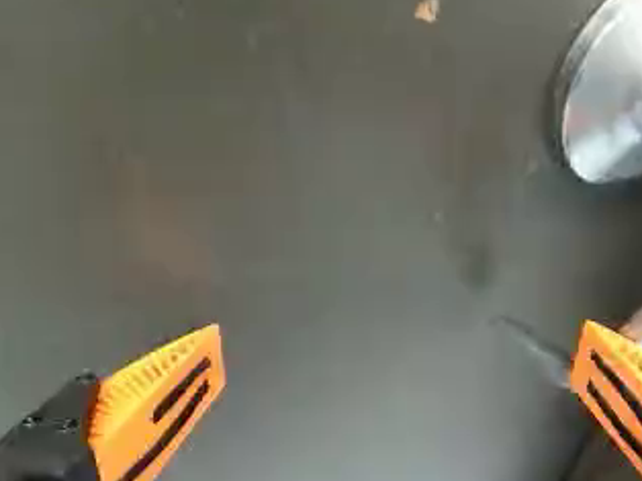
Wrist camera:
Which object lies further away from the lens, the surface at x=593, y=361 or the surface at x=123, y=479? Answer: The surface at x=593, y=361
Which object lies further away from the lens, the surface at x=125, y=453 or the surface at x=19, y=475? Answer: The surface at x=125, y=453
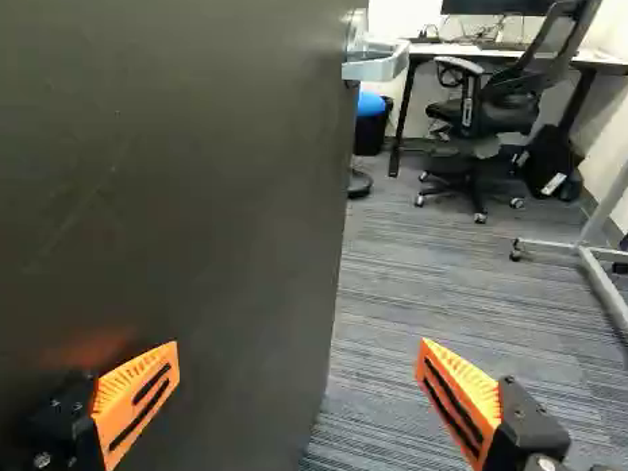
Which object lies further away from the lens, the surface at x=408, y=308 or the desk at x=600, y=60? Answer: The desk at x=600, y=60
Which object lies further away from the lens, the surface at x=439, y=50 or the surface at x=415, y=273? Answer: The surface at x=439, y=50
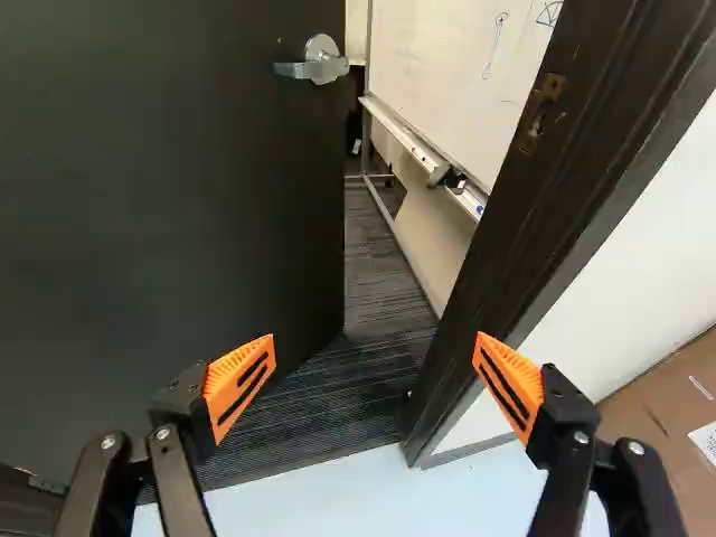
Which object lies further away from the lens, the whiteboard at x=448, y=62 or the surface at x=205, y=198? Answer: The whiteboard at x=448, y=62
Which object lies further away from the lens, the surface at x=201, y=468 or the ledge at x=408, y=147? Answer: The ledge at x=408, y=147
